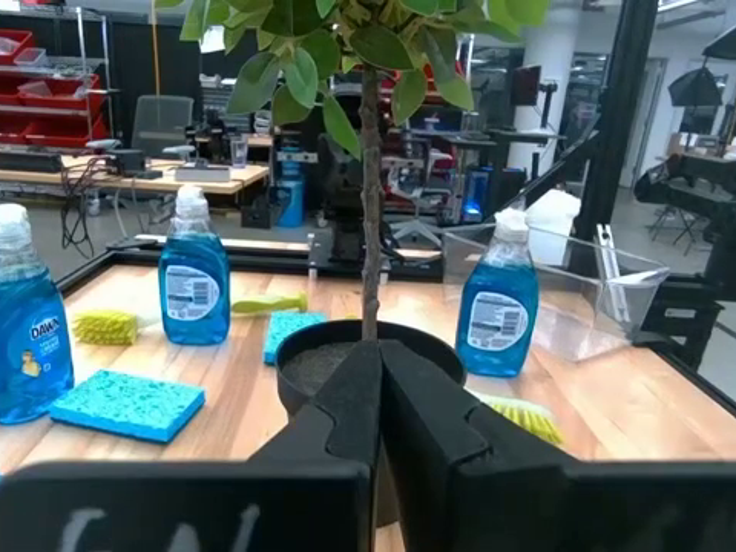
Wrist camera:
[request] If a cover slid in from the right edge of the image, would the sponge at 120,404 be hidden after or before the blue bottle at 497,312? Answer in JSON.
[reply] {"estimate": "after"}
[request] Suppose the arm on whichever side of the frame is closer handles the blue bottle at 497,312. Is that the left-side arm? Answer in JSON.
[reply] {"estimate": "no"}
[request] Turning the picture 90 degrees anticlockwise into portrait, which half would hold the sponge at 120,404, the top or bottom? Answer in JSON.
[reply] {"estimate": "bottom"}
